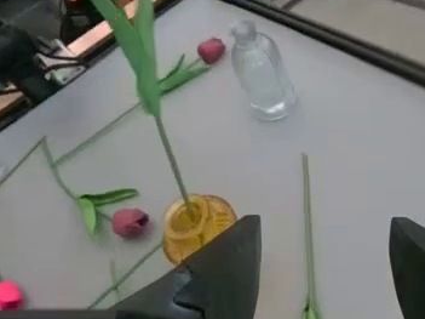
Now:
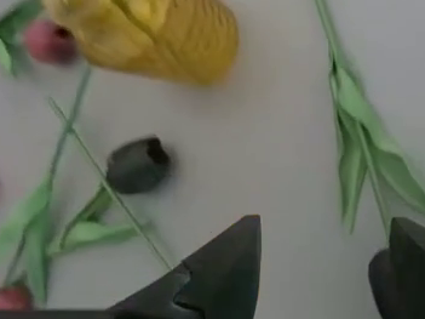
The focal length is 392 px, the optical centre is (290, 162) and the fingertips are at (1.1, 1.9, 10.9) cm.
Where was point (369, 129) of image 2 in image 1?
out of view
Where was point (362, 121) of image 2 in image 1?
out of view
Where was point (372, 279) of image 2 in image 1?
out of view
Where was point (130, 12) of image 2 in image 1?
[205, 242]
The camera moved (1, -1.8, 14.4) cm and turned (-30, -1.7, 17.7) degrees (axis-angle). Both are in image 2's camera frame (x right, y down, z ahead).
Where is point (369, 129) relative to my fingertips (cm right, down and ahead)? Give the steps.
Match in image 1: out of view, so can't triangulate
Depth by eye ≈ 20.9 cm
Right of the camera = (x - centre x) · depth / focal length = (369 - 290) · 20.9 / 392 = 4.2 cm
Down from the camera = (y - centre y) · depth / focal length = (129 - 162) · 20.9 / 392 = -1.8 cm
Offset = (right, down, depth) - fingertips = (4.2, -1.8, 20.9) - (1.1, 1.9, 10.9) = (3.1, -3.7, 10.0) cm
Between the fingers? no
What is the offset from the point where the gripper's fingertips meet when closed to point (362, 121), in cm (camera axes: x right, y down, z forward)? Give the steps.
Match in image 1: out of view, so can't triangulate
Depth by eye ≈ 21.0 cm
Right of the camera = (x - centre x) · depth / focal length = (362 - 290) · 21.0 / 392 = 3.9 cm
Down from the camera = (y - centre y) · depth / focal length = (121 - 162) · 21.0 / 392 = -2.2 cm
Offset = (right, down, depth) - fingertips = (3.9, -2.2, 21.0) - (1.1, 1.9, 10.9) = (2.8, -4.1, 10.1) cm
Between the fingers? no
